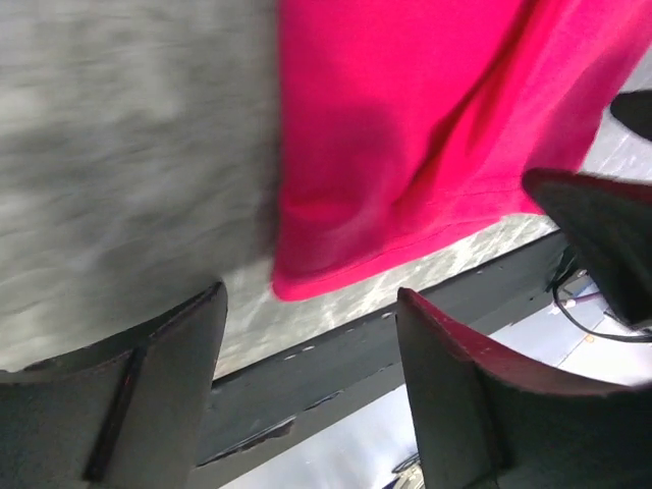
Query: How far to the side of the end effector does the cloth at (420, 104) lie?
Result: 3.7 centimetres to the right.
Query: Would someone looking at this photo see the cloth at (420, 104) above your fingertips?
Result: Yes.
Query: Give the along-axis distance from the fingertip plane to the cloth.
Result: 3.7 centimetres.
